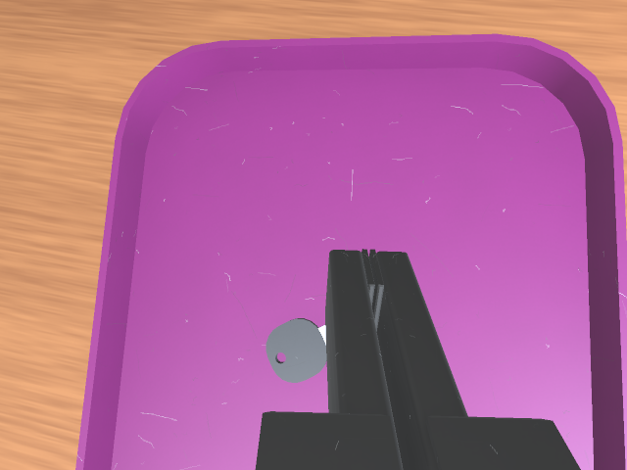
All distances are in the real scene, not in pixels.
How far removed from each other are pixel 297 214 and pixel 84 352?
10.6cm

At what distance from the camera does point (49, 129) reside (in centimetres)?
18.1

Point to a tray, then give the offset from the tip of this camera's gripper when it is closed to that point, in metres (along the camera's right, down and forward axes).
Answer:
[357,172], offset (0.004, -0.037, 0.056)

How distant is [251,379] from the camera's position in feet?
0.501

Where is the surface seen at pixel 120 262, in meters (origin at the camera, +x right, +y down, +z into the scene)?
(-0.076, 0.011, 0.156)

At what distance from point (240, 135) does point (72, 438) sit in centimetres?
14.1

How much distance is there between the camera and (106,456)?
0.497 ft

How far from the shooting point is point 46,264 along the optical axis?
17.3 centimetres

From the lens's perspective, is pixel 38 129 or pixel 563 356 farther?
pixel 38 129

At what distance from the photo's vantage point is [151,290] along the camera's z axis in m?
0.162

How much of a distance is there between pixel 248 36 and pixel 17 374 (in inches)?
6.90

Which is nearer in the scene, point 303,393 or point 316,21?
point 303,393

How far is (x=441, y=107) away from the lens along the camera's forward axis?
0.516 feet

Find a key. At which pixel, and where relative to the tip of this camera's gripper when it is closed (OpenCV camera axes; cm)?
(297,350), offset (-1.9, 3.1, 4.6)

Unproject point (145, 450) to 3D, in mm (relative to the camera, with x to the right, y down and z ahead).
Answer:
(-65, 84, 154)

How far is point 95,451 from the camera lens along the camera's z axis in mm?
145

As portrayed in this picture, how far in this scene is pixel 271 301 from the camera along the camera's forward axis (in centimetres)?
15.6

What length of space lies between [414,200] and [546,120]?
0.190 ft
